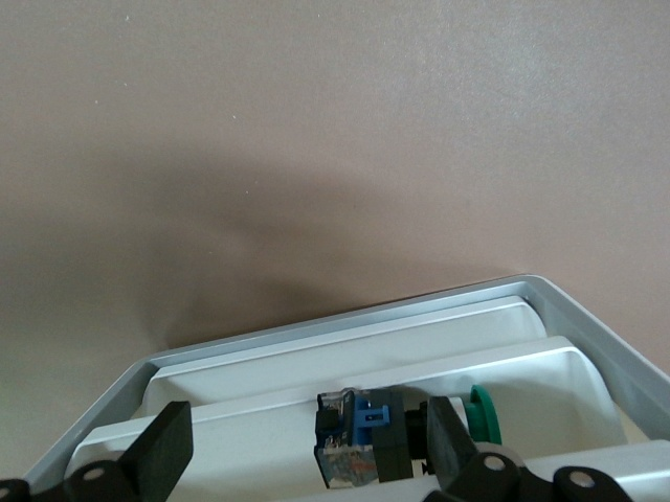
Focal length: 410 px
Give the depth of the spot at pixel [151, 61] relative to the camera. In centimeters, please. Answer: about 23.5 centimetres
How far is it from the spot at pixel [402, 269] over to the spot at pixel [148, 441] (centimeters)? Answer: about 18.1 centimetres
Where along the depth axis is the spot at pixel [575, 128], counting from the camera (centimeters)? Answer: about 22.9 centimetres
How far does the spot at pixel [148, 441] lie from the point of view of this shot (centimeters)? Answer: about 12.1 centimetres
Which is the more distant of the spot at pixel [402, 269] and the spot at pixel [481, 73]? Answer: the spot at pixel [402, 269]
